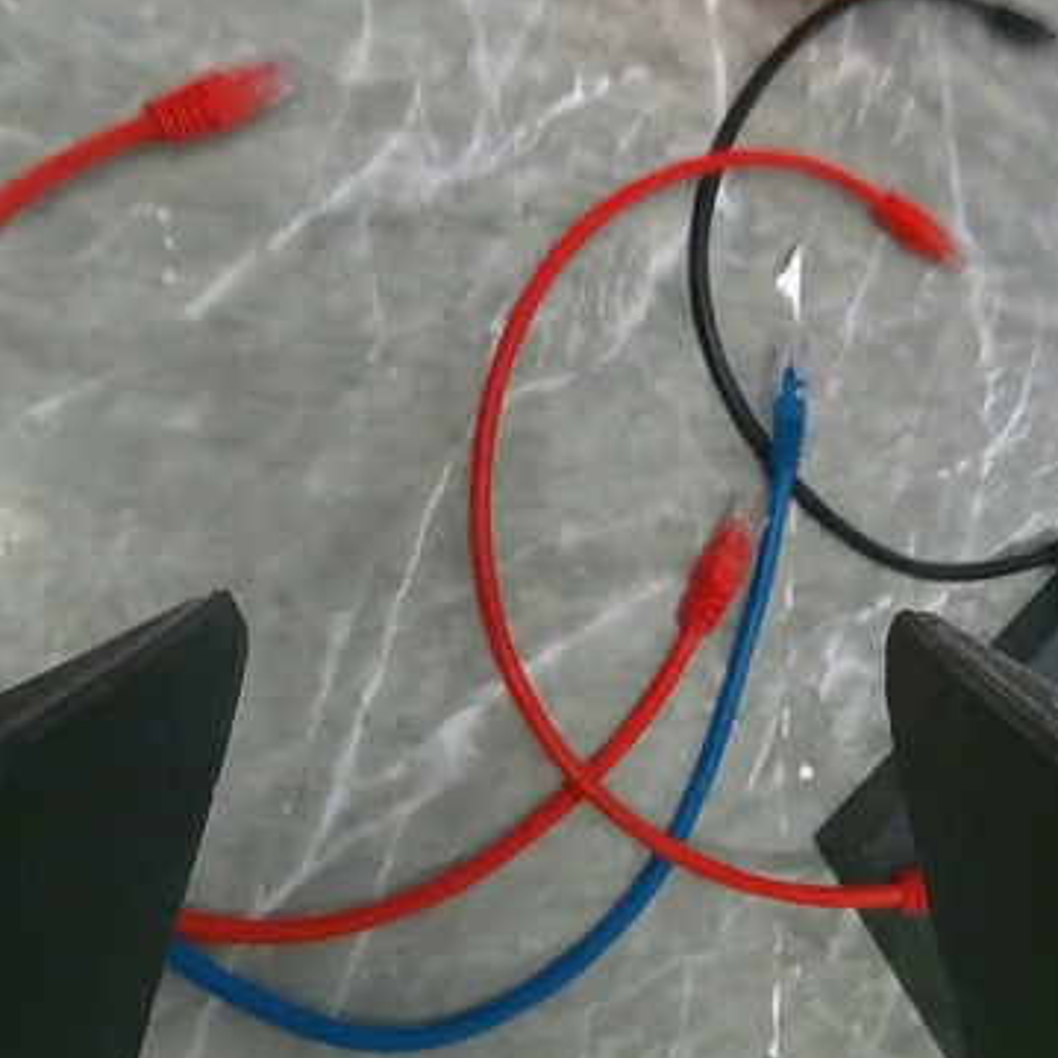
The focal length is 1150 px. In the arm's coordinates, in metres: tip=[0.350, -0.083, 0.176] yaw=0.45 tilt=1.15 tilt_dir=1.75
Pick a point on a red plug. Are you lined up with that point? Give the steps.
Red plug: at (233, 95)
Going straight down, the gripper lands at: (252, 665)
Offset right in the picture ≈ -0.019 m
Offset up in the picture ≈ 0.142 m
Picture right, in the arm's axes = (cos(yaw), sin(yaw)) = (cos(0.45), sin(0.45)) = (0.900, 0.435)
Picture up, in the arm's axes = (-sin(yaw), cos(yaw)) = (-0.435, 0.900)
Move = offset right × picture right + offset up × picture up = -0.019 × (0.900, 0.435) + 0.142 × (-0.435, 0.900) = (-0.079, 0.120) m
Target = tip + move = (0.350, -0.083) + (-0.079, 0.120) = (0.271, 0.037) m
Length of the move = √((-0.079)² + 0.120²) = 0.144 m
Lined up (within 0.02 m)? 0.144 ≥ 0.02, so no
